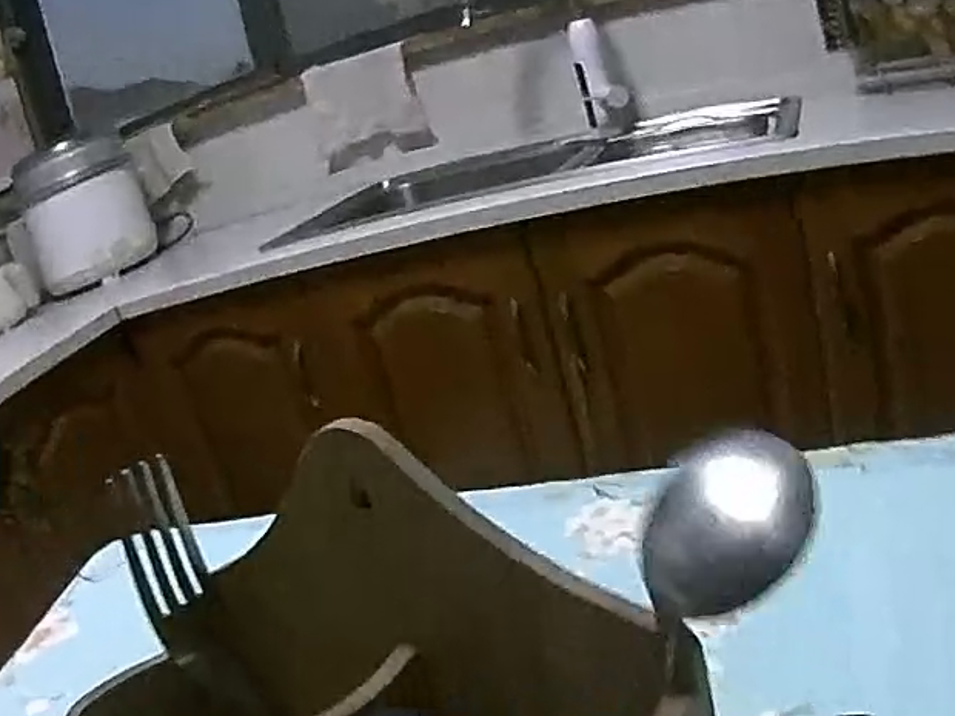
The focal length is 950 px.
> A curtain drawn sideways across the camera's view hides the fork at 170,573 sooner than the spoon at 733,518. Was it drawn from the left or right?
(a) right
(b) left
(b) left
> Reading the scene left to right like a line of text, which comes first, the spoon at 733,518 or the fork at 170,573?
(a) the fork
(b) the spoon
(a) the fork
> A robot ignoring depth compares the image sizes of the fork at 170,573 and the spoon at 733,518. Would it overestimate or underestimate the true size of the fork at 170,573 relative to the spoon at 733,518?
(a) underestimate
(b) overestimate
(a) underestimate
